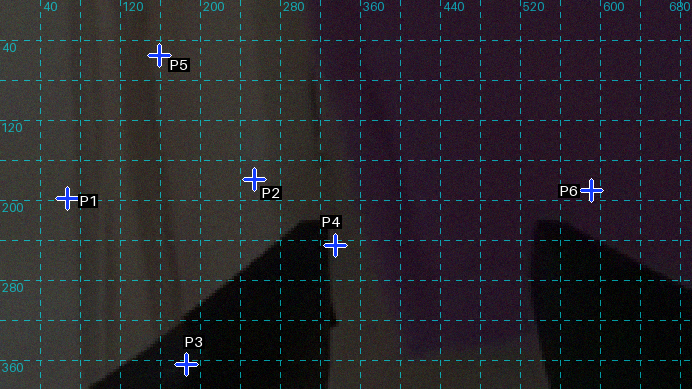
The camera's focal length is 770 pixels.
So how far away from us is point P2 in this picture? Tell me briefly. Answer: Point P2 sits about 17.9 centimetres away.
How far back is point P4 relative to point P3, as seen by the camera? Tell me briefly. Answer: 10.5 centimetres more distance.
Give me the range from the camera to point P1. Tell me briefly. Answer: The depth is 19.6 centimetres.
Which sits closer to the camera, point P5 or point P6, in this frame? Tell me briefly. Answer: Point P6 sits closer.
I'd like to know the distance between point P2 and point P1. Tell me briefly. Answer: Around 5.2 centimetres, point to point.
